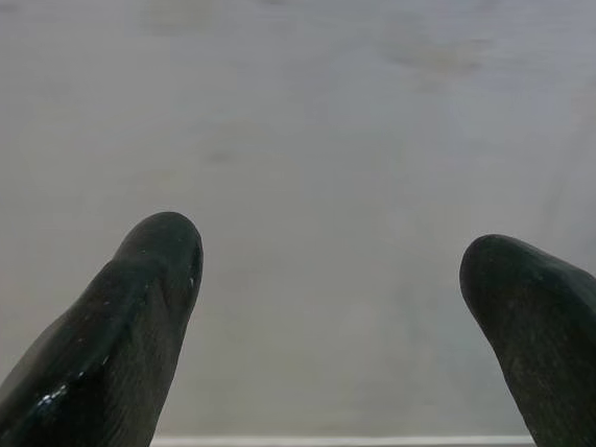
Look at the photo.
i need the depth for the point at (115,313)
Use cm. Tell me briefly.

About 6.4 cm from the camera.

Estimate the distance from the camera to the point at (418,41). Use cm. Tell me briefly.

It's about 48.5 cm away.

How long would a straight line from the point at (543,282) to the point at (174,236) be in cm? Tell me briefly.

I get 7.3 cm.

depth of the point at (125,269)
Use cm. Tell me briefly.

Approximately 7.5 cm.

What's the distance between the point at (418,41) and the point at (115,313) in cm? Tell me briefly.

Roughly 50.4 cm.

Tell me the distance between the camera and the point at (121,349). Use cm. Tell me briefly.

It's roughly 6.1 cm from the lens.

